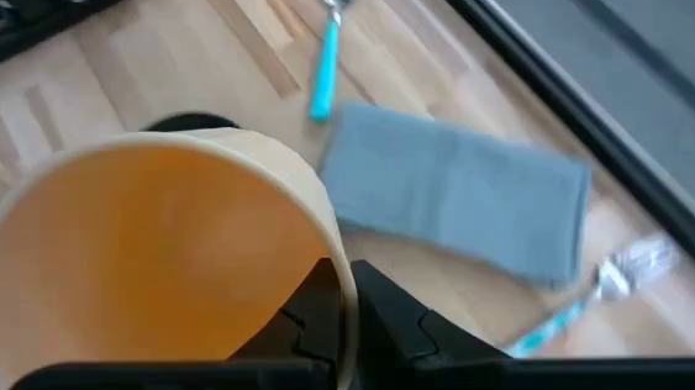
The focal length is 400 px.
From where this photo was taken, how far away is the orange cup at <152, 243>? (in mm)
Roughly 139 millimeters
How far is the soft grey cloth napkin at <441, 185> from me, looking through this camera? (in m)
Roughly 0.353 meters
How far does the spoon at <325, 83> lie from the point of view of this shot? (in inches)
Roughly 15.3 inches
